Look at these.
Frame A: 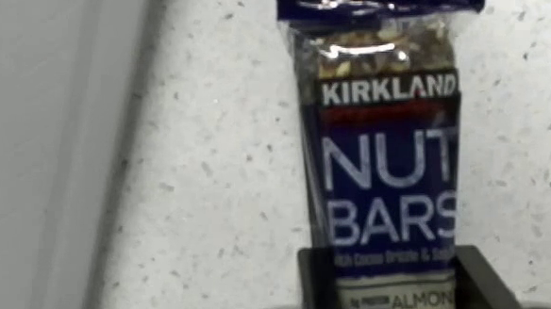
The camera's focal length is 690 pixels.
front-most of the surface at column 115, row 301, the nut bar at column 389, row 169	The nut bar at column 389, row 169.
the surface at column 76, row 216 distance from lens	19.7 cm.
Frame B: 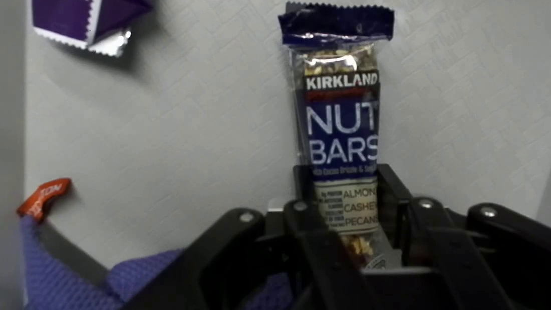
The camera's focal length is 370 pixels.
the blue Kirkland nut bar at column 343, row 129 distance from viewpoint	14.8 cm.
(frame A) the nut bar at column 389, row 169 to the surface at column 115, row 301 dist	11.2 cm.
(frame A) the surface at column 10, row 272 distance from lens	21.4 cm.
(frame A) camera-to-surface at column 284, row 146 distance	21.4 cm.
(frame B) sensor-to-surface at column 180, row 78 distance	17.5 cm.
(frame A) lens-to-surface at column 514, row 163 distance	21.6 cm.
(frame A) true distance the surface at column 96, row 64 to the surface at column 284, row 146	6.1 cm.
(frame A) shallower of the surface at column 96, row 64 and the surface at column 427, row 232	The surface at column 427, row 232.
